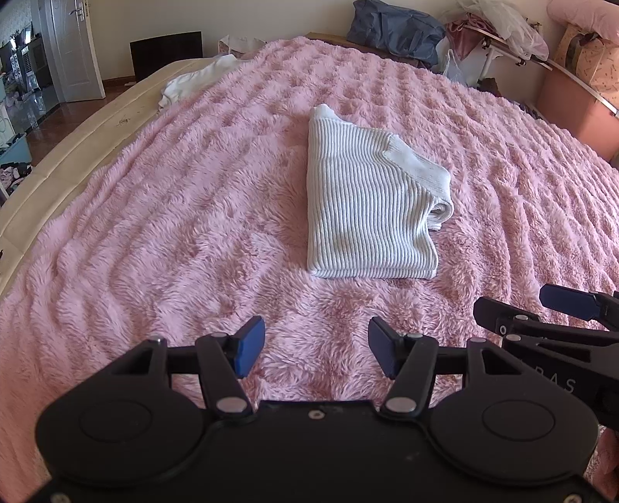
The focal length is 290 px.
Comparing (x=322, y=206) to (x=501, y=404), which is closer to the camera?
(x=501, y=404)

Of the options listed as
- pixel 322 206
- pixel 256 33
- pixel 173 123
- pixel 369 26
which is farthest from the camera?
pixel 256 33

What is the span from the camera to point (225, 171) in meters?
0.408

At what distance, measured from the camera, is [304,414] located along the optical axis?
0.058 meters

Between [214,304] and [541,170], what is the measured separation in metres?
0.745

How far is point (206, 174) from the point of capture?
39.7 cm

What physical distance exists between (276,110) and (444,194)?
360 millimetres

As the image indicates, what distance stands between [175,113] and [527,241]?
709 millimetres

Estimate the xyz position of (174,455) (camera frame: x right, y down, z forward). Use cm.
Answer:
(-2.8, 3.9, 4.1)

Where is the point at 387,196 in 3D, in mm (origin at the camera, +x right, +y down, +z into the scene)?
(87, -71, 352)

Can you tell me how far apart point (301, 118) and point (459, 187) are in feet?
1.043

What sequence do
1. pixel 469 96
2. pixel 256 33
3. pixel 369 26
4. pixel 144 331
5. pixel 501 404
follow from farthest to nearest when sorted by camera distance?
pixel 256 33 > pixel 369 26 > pixel 469 96 > pixel 144 331 > pixel 501 404

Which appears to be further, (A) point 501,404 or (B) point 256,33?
(B) point 256,33

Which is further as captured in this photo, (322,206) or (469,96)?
(469,96)

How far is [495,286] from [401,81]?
2.230 feet

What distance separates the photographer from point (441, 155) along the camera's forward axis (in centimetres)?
48.9

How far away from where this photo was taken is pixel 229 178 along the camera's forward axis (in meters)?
0.392

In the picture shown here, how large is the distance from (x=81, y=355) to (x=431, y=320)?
400 mm

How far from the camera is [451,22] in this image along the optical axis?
112.4 centimetres

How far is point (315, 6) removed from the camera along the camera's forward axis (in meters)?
1.308

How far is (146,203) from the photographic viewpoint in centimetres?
35.9

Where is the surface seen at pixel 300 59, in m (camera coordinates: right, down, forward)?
(-0.049, -0.543, 0.682)

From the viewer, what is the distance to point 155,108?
0.647m
